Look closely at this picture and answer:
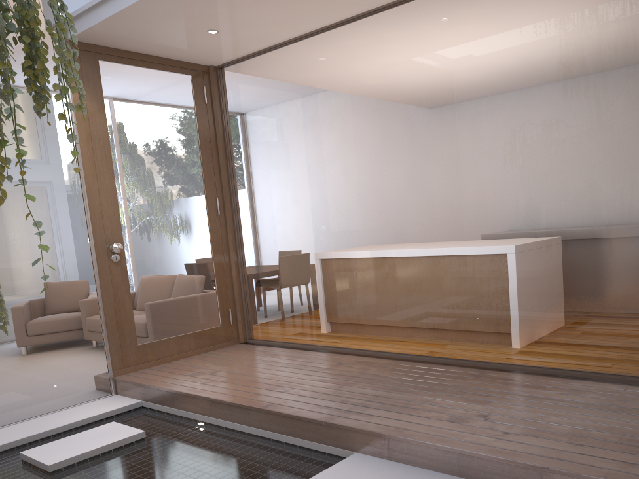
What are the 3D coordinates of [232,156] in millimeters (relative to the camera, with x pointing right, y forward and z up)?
(-741, 5311, 719)

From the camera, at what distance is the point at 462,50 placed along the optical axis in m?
3.44

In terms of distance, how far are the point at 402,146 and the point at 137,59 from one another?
2326 millimetres

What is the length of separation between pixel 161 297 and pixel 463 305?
2.59 m

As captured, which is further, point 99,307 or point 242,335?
point 242,335

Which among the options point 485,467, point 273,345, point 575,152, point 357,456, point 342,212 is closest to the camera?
point 485,467

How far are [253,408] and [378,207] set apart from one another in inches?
63.2

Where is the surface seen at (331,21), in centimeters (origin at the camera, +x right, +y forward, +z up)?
(8, 421, 156)

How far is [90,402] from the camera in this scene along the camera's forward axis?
455cm

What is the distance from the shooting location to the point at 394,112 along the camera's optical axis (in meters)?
3.89

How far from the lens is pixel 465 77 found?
343 centimetres

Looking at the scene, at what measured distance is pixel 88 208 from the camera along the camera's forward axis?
15.2 ft

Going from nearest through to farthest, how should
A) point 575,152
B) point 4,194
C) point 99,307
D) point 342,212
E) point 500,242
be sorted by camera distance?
point 4,194, point 575,152, point 500,242, point 342,212, point 99,307

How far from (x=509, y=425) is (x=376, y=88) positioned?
100 inches

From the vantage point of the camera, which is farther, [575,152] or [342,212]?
[342,212]

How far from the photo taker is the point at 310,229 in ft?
15.2

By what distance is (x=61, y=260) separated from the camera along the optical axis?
4519mm

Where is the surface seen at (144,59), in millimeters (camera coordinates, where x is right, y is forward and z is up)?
(-1328, 4964, 1395)

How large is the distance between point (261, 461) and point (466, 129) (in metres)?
2.26

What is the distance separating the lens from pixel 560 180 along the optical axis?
2.99 meters

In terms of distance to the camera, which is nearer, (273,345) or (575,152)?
(575,152)

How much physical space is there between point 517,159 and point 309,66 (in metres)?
1.96

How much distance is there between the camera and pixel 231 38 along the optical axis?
4.58 metres
